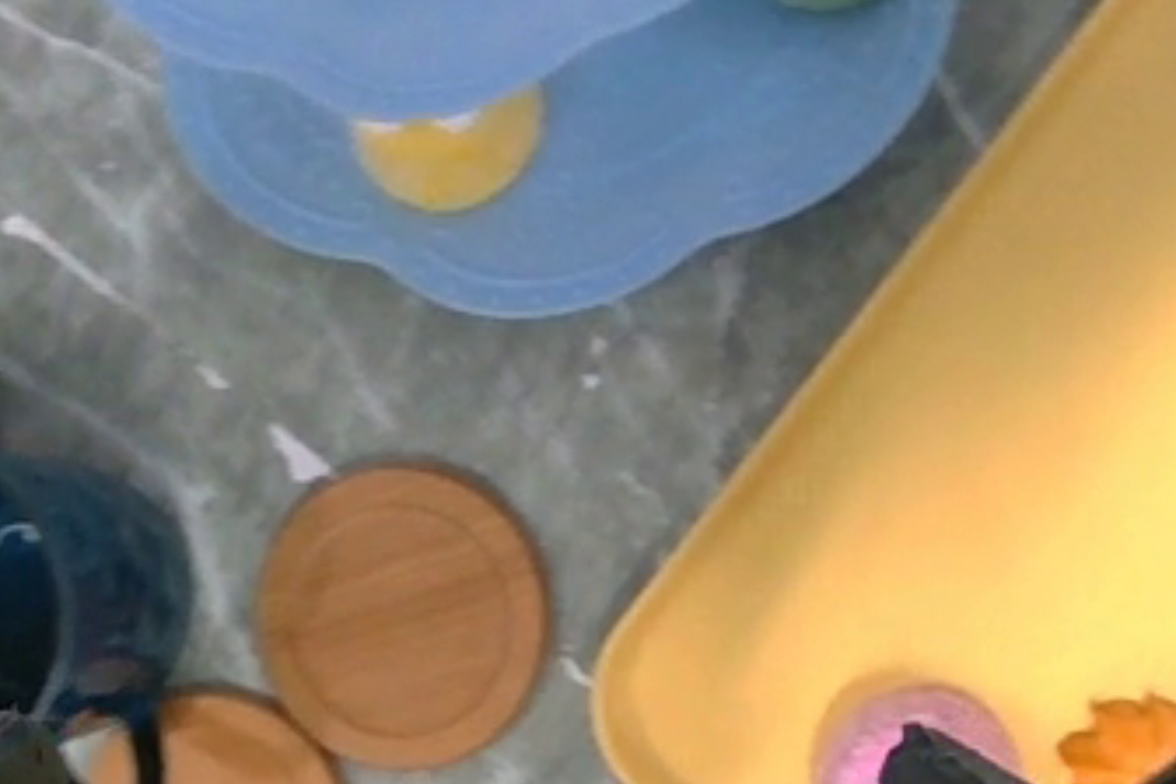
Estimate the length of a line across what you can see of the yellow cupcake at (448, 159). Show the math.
Physical size ≈ 4.7 cm
Opposite edges: (371, 175), (536, 142)
Apparent size = √((536 - 371)² + (175 - 142)²) = 168 px
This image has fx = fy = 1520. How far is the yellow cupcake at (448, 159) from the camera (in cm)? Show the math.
Depth = focal length · physical size / apparent size = 1520 · 4.7 / 168 = 42.5 cm
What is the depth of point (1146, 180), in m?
0.399
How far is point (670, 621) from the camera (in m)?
0.433
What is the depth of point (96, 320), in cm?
47.4
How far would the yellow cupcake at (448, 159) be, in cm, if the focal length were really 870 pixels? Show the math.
Depth = focal length · physical size / apparent size = 870 · 4.7 / 168 = 24.3 cm
